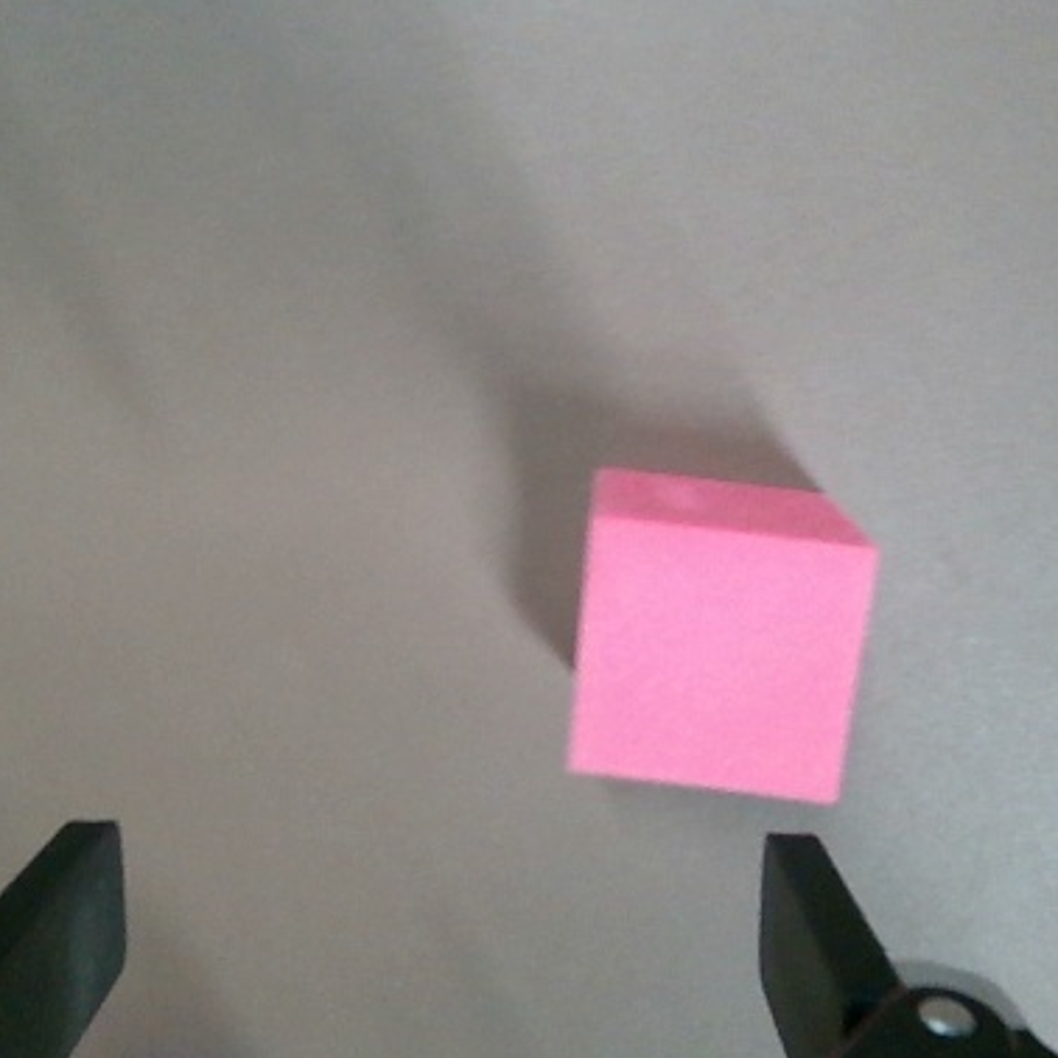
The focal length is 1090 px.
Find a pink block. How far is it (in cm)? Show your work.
Position in the image: (723, 617)
Edges: (581, 619), (859, 652)
Size in pixels = sqrt((859 - 581)**2 + (652 - 619)**2) = 280 px
True size ~ 5.9 cm
Depth = focal length * true size / size in pixels = 1090 * 5.9 / 280 = 23.0 cm
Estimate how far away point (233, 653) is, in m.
0.307
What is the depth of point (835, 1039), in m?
0.115
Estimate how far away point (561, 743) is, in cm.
30.2
